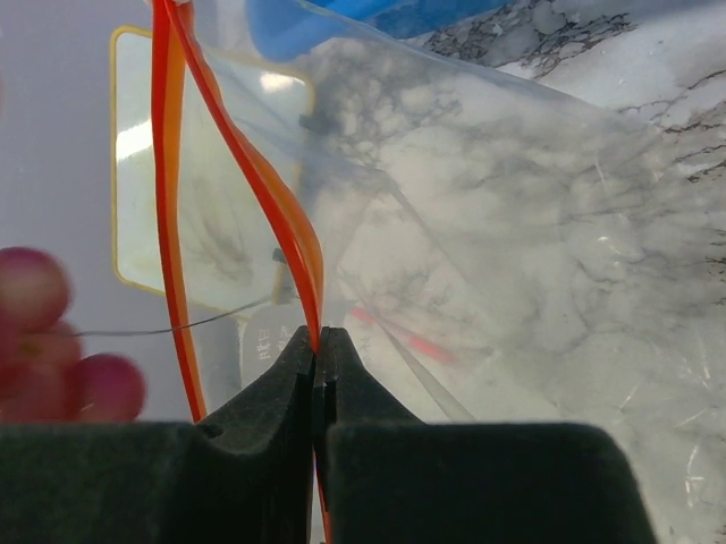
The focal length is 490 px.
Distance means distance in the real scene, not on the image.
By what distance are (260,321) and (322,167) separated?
0.684ft

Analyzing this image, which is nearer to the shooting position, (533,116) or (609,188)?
(609,188)

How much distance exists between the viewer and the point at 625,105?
278mm

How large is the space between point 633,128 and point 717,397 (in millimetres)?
150

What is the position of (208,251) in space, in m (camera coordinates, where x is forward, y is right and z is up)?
(0.565, -0.180, 0.024)

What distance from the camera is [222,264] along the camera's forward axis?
569 millimetres

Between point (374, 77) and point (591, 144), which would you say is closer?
point (591, 144)

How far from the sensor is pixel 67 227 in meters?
0.622

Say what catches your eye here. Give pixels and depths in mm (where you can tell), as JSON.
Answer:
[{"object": "clear zip-top bag", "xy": [541, 228]}, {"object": "cutting board", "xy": [201, 180], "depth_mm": 524}]

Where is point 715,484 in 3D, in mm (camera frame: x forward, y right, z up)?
(265, 187, -113)

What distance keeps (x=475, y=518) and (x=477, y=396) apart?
1.229 ft

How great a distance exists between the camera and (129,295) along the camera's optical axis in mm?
678

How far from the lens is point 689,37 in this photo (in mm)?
251

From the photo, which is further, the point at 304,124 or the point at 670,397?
the point at 304,124

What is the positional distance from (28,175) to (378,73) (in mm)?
459

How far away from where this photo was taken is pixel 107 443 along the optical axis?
3.2 cm

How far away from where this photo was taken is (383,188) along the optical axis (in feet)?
1.452

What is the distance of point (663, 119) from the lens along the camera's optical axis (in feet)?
0.868
